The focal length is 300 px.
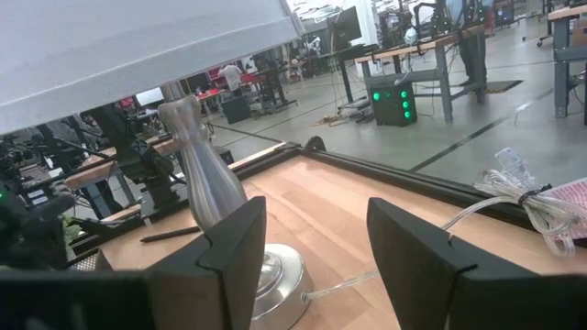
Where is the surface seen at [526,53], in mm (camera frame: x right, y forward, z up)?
(3245, 4092, 1558)

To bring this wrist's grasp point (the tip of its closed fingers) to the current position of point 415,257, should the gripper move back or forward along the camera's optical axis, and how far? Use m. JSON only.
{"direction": "back", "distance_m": 0.035}

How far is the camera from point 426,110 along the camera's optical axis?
139.76 inches

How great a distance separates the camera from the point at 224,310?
2.38 inches

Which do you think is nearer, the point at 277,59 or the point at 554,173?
the point at 554,173

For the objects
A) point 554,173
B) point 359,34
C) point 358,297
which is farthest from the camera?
point 359,34

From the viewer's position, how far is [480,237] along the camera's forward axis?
1.108ft

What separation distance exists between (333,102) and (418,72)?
1.729m

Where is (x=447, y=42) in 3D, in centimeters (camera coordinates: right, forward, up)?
(150.6, 289.1, 120.6)

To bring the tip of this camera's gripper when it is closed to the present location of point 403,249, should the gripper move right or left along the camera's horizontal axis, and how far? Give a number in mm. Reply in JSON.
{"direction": "right", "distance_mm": 19}

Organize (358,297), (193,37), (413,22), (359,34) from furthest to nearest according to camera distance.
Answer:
(359,34) > (413,22) > (358,297) > (193,37)

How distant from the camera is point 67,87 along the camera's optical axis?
0.473ft

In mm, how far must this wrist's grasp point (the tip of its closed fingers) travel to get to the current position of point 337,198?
431

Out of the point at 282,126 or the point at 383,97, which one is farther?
the point at 282,126

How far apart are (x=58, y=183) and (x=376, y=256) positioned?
219.7 centimetres

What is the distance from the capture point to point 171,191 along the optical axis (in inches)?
28.74

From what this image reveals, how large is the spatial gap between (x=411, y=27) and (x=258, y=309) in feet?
11.335

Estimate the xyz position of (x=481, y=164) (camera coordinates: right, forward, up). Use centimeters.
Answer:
(133.8, 210.7, 0.9)

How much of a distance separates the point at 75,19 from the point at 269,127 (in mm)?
4532

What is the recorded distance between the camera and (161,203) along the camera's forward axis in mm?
709

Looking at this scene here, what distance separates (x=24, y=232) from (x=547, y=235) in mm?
589

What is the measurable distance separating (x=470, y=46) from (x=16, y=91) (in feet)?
13.039

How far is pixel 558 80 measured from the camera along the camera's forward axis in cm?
239.3

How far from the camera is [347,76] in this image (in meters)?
4.479

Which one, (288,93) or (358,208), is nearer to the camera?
(358,208)

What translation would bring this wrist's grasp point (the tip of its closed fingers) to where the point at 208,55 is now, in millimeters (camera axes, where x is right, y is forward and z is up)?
(-56, 51, 78)

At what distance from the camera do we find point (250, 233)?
0.080 m
